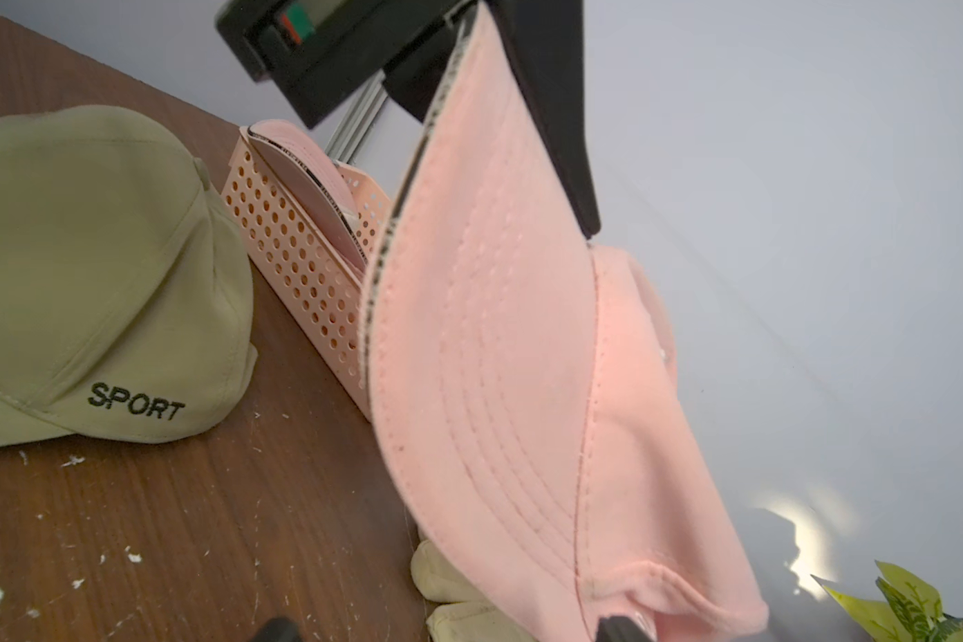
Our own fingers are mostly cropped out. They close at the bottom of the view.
1. Is the pink baseball cap at <542, 452> within 0.02 metres of the gripper's line of approach? (Y/N)
N
2. Give the two-axis move, ignoring depth, that centers the gripper on the brim at <478, 306>. Give it in m. Reply in plain English.
The in-plane displacement between the gripper axis and the brim at <478, 306> amounts to 0.010 metres right and 0.055 metres up.
3. Is the gripper to the left of the pink perforated basket at <303, 268> in the image? (Y/N)
N
4. camera image wise should i go up or down to be aiming at the khaki cap at <7, 294>
Reply in plain English.
To line up on the khaki cap at <7, 294>, the camera view shows the gripper should go up.
5. Checking alignment with the khaki cap at <7, 294>: does the arm go left or right? Reply in plain English.
For alignment with the khaki cap at <7, 294>, the direction of travel is left.
6. What forward distance along the tool axis separates the fingertips from the brim at <478, 306> in m? Reply in plain English.
Along the gripper's pointing direction, the brim at <478, 306> lies ahead of the fingertips by 0.036 metres.
